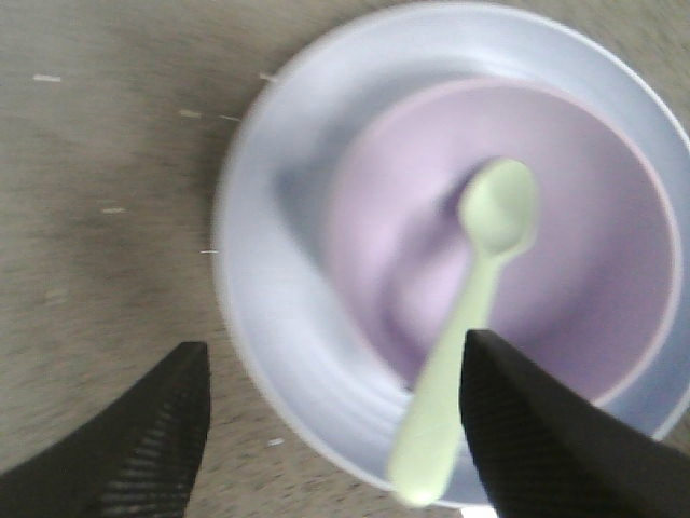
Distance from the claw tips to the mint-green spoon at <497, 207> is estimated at 16.1 centimeters.
